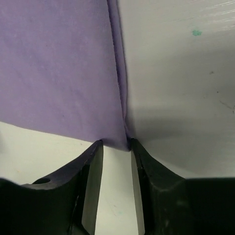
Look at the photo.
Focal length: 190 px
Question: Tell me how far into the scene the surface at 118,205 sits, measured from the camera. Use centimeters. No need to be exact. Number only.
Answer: 19

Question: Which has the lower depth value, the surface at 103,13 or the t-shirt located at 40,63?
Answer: surface at 103,13

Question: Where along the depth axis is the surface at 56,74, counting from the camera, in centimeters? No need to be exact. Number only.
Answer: 16

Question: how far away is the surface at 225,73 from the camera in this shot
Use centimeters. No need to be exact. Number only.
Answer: 10

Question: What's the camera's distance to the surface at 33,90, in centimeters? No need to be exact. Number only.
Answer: 19

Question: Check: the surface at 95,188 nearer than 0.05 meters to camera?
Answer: no

